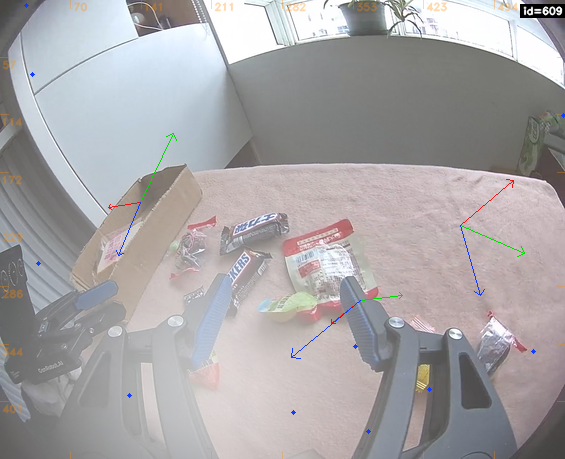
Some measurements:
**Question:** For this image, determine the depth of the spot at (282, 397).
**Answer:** around 129 millimeters

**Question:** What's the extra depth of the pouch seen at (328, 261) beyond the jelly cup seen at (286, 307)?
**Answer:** around 29 millimeters

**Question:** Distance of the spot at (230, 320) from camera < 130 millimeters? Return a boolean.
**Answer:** false

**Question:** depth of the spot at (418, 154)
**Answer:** around 639 millimeters

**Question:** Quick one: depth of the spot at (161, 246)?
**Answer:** around 274 millimeters

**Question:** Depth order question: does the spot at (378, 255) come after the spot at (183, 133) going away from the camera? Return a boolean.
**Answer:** false

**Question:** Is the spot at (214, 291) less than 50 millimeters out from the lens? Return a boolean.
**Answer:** false

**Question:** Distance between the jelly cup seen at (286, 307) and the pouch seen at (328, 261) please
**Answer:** around 59 millimeters

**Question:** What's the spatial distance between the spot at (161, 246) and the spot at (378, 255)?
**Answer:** around 277 millimeters

